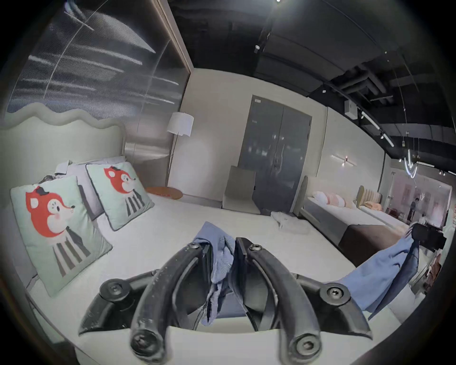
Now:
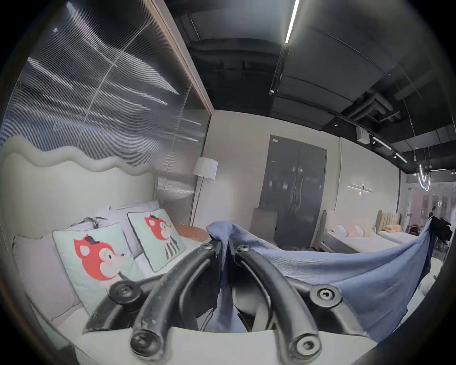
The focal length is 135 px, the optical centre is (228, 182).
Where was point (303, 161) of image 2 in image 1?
[286, 125]
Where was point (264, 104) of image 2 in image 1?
[248, 63]
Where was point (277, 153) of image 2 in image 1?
[259, 114]
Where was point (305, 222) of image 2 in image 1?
[285, 186]
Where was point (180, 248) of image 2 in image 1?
[145, 204]
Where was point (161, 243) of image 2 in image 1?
[122, 196]
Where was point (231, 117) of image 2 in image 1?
[212, 75]
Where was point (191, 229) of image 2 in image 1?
[163, 189]
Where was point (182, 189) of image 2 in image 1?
[156, 152]
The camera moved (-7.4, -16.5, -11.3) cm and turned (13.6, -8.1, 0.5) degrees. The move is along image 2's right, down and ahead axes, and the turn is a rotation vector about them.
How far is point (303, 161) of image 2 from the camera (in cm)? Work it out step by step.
In image 1: (286, 125)
Lens distortion: too large to triangulate
Estimated depth ≈ 264.8 cm
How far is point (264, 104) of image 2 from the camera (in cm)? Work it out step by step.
In image 1: (248, 63)
Lens distortion: too large to triangulate
Estimated depth ≈ 276.7 cm
